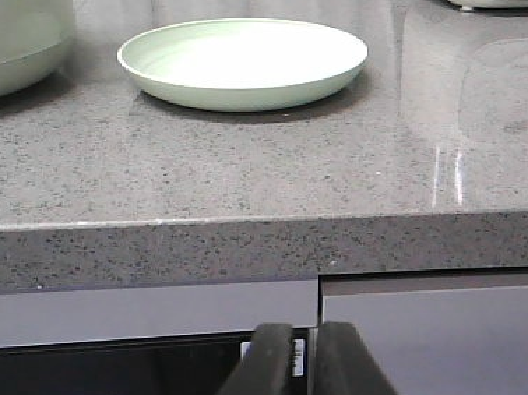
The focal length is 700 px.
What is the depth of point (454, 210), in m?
0.39
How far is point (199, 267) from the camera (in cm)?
38.6
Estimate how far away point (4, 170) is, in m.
0.42
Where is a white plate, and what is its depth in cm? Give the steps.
Pixel: (218, 63)
Edge pixels: (122, 64), (362, 64)
Size in pixels = 362 - 122 = 240 px
Physical size ≈ 18.5 cm
Depth = focal length · physical size / size in pixels = 700 · 18.5 / 240 = 54.0 cm
